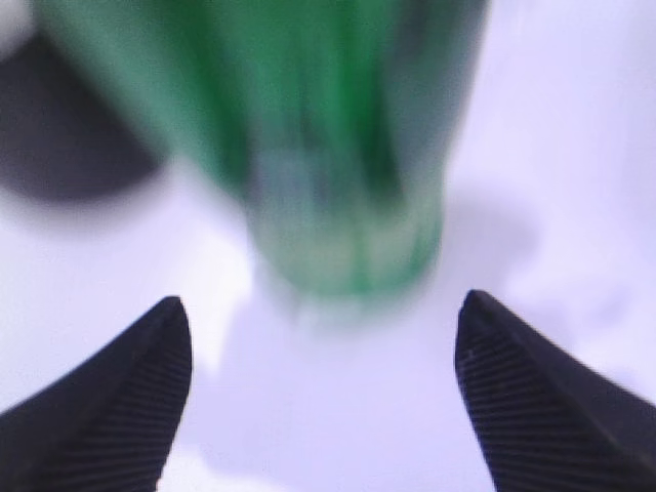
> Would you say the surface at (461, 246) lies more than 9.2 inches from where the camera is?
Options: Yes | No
No
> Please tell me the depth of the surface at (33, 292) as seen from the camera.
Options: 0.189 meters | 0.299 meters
0.189 meters
